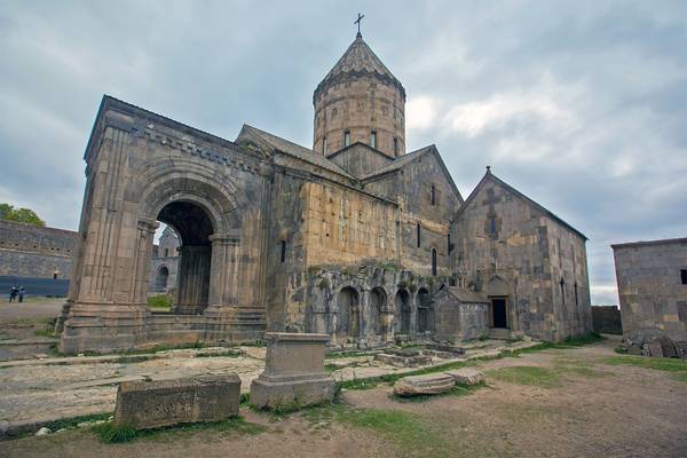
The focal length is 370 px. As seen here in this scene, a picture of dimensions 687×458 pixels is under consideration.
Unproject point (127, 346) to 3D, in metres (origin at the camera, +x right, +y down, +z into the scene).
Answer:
(-6.52, 3.54, 11.05)

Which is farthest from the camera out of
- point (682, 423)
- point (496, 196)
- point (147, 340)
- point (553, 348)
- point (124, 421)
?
point (496, 196)

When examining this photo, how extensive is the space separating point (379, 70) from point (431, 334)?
59.2ft

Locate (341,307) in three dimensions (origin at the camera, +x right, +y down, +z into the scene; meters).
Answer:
(-0.06, 2.95, 13.77)

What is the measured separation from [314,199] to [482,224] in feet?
35.7

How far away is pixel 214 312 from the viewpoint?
45.0ft

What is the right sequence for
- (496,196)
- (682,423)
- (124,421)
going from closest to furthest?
(124,421), (682,423), (496,196)

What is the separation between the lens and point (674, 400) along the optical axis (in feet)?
23.3

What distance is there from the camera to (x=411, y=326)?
53.5 ft

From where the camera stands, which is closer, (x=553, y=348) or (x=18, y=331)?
(x=18, y=331)

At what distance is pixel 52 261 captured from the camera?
32844mm

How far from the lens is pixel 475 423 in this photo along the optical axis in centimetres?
545

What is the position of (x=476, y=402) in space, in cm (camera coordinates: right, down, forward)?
(241, 314, 662)

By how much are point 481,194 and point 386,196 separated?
18.7 feet

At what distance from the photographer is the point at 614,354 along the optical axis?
1405cm

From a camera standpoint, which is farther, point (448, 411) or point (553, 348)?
point (553, 348)

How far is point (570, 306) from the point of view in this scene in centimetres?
1909

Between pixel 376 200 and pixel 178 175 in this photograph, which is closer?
pixel 178 175

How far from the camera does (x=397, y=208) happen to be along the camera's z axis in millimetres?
18656

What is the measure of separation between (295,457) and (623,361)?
12.7 meters

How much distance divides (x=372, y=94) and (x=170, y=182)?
15.8m

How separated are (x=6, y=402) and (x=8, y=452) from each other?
2264 mm

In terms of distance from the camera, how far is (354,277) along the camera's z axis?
1370 centimetres
